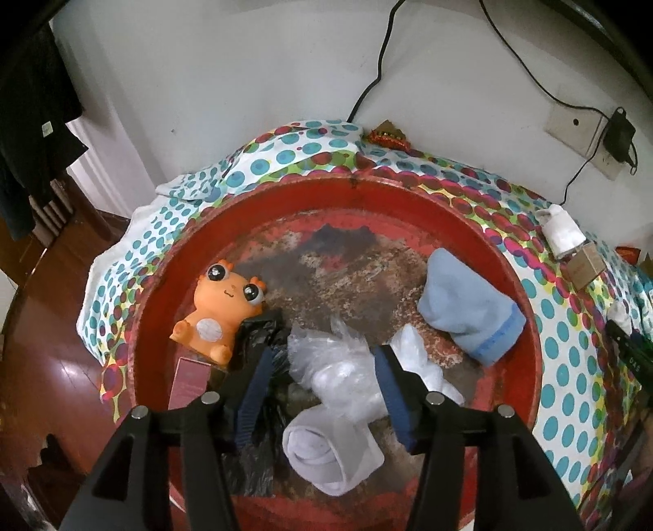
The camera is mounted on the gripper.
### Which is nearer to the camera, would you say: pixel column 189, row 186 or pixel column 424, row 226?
pixel column 424, row 226

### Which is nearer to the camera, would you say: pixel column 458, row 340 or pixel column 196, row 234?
pixel column 458, row 340

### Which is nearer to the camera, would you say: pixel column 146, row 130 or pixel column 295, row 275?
pixel column 295, row 275

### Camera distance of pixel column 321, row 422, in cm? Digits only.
12.2

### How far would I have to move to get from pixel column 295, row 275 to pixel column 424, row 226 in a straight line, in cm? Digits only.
13.5

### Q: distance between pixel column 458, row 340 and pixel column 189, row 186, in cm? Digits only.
58.5

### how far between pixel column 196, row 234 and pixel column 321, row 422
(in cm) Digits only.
18.6

